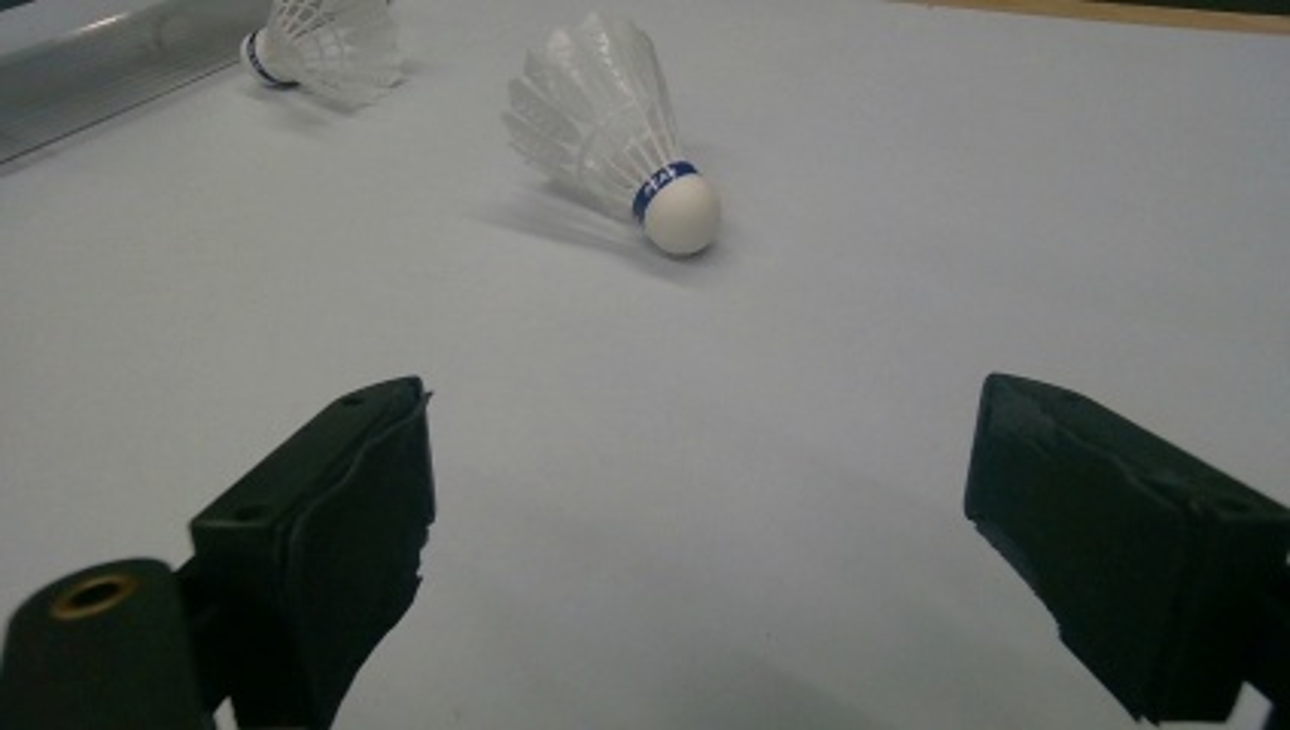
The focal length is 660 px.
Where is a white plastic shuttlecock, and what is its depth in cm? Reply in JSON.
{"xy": [588, 117], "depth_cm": 21.5}
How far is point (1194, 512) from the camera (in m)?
0.06
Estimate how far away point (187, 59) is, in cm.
38.0
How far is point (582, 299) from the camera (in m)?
0.21
